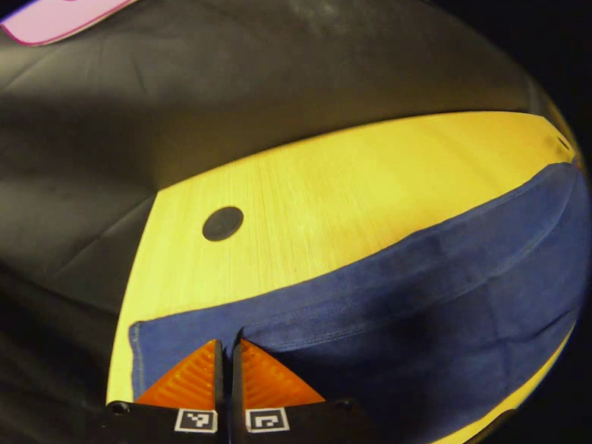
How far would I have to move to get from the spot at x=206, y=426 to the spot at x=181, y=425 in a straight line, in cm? 0.8
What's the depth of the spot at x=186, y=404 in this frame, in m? 0.060
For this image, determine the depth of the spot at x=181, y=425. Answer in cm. 4.3
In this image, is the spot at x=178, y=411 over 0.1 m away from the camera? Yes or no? no
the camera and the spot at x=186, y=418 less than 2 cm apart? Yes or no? no
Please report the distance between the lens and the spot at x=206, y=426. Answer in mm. 45
